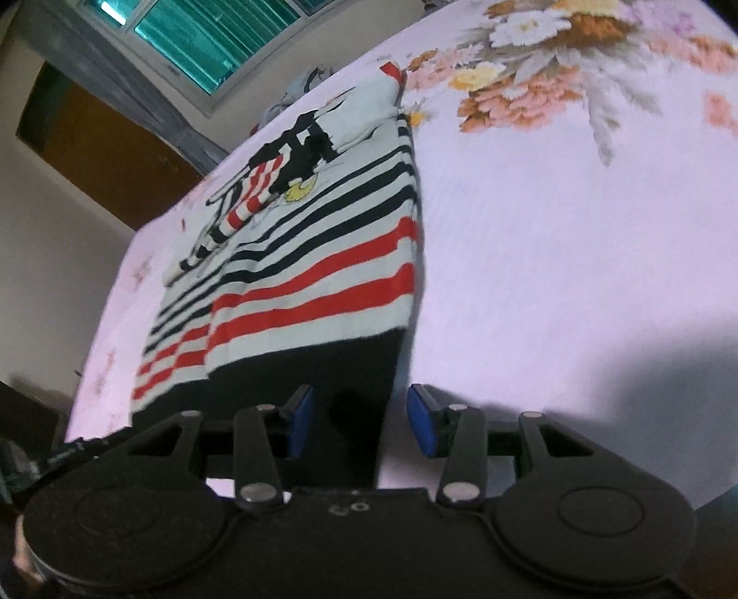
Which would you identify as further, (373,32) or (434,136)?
(373,32)

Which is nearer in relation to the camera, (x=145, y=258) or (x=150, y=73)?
(x=145, y=258)

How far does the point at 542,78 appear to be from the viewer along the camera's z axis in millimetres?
213

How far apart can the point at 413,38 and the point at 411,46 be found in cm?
5.3

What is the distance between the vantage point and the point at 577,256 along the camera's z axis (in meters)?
0.138

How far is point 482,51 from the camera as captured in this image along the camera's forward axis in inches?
12.09

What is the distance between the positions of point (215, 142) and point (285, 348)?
89.97 inches

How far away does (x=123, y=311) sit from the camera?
2.172ft

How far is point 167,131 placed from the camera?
1.697 metres

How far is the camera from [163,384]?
33.1cm

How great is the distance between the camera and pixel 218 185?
666 millimetres

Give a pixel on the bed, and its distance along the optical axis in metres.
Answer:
(577, 231), 0.143 metres

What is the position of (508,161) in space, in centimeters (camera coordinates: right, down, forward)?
(9.4, -10.0, 19.4)

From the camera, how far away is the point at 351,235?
24.2 cm

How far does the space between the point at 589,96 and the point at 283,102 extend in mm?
1596

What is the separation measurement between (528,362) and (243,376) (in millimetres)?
190

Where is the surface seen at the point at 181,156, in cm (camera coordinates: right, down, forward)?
(-125.5, -108.4, 194.8)

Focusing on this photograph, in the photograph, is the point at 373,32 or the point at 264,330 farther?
the point at 373,32
